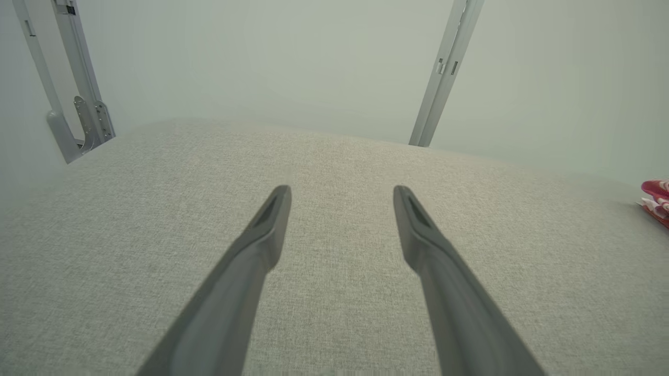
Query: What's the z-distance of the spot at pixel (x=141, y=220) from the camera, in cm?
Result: Roughly 23.3 cm from the viewpoint.
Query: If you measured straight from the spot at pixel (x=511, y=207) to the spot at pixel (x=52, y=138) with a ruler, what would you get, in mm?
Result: 970 mm
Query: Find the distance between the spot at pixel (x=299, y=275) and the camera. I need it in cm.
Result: Maybe 21.1 cm.
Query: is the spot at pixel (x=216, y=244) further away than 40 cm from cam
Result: No.
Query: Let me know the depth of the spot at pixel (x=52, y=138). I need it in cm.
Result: I'd estimate 59.1 cm.
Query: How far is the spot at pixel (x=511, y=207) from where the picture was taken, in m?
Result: Approximately 0.342 m.
